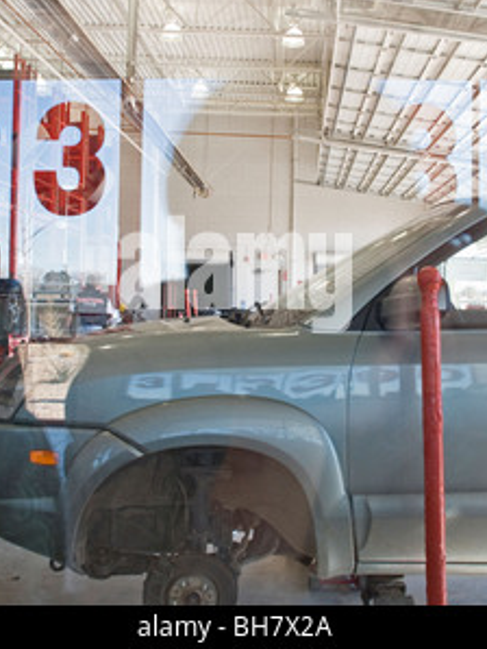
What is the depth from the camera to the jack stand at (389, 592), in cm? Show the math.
Opposite edges: (360, 596), (412, 596)
Real span parallel to the image plane ~ 17.7 cm
Span in pixels = 412 - 360 = 52 px
Focal length ~ 720 px
Distance = focal length * real span / span in pixels = 720 * 17.7 / 52 = 245.1 cm
